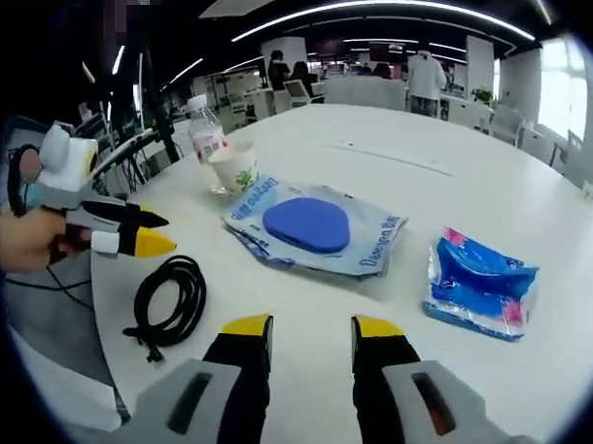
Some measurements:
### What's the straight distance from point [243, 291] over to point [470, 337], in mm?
distance from point [243, 291] to point [470, 337] is roughly 221 millimeters

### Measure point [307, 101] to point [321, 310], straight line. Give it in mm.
The segment joining point [307, 101] and point [321, 310] has a length of 3075 millimeters.

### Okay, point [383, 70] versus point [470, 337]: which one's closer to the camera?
In the depth comparison of point [383, 70] and point [470, 337], the closer one is point [470, 337].

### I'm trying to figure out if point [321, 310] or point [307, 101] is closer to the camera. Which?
Between point [321, 310] and point [307, 101], the one closer to the camera is point [321, 310].

